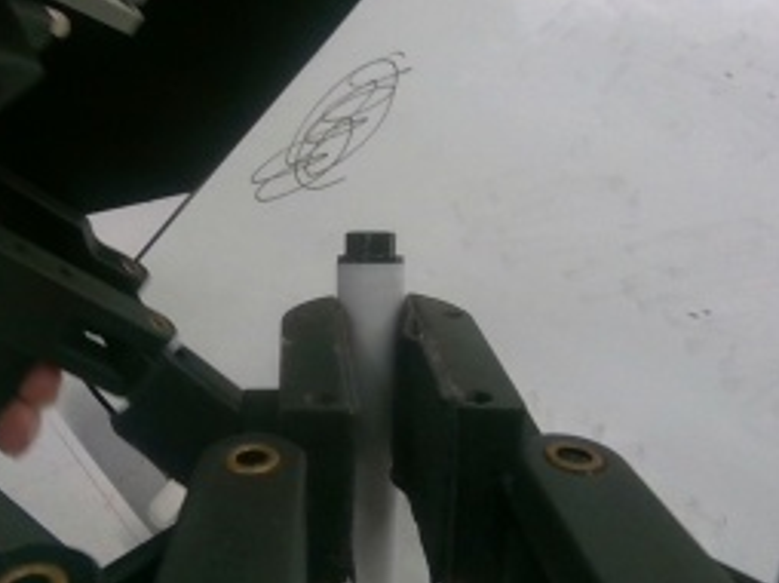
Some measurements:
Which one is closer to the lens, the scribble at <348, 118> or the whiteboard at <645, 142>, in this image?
The nearer one is the whiteboard.
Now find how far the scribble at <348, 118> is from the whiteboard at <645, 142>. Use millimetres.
That's roughly 133 mm.
